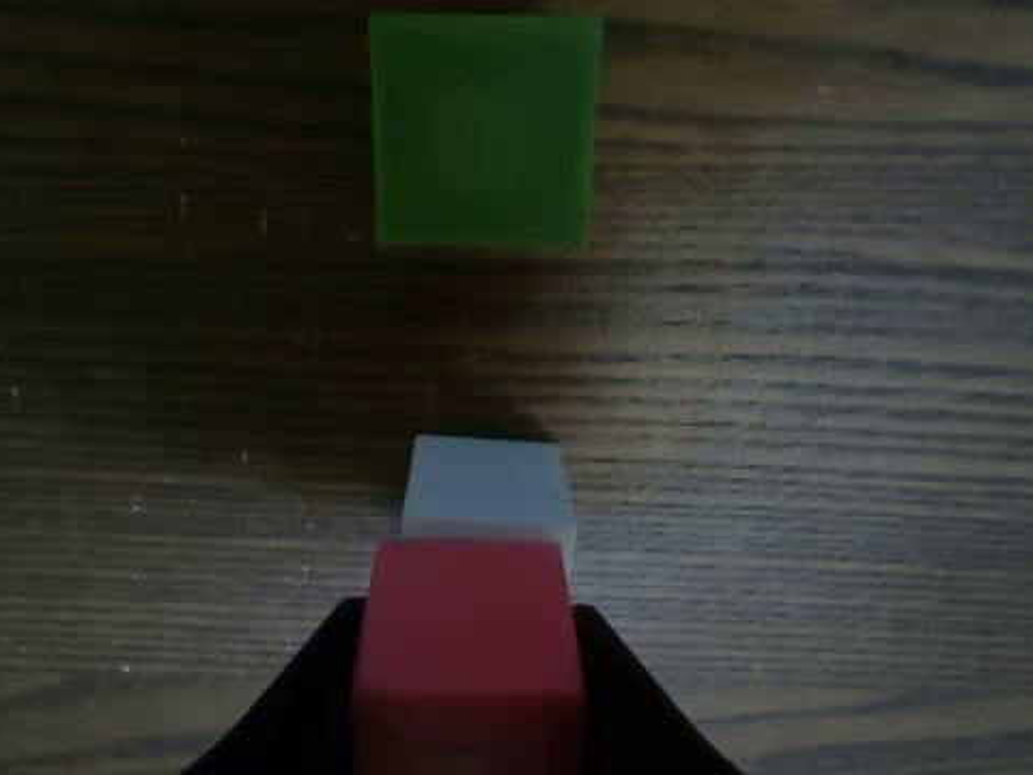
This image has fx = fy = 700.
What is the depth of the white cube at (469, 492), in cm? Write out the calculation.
Physical size ≈ 2.6 cm
Endpoints: (407, 481), (572, 511)
Size in pixels = sqrt((572 - 407)^2 + (511 - 481)^2) = 168 px
Depth = focal length * physical size / size in pixels = 700 * 2.6 / 168 = 10.8 cm
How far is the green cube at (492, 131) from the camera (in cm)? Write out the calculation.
Physical size ≈ 2.6 cm
Endpoints: (373, 130), (593, 133)
Size in pixels = sqrt((593 - 373)^2 + (133 - 130)^2) = 220 px
Depth = focal length * physical size / size in pixels = 700 * 2.6 / 220 = 8.3 cm
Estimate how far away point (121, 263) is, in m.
0.113
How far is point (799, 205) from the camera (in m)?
0.108
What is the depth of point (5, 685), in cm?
14.8
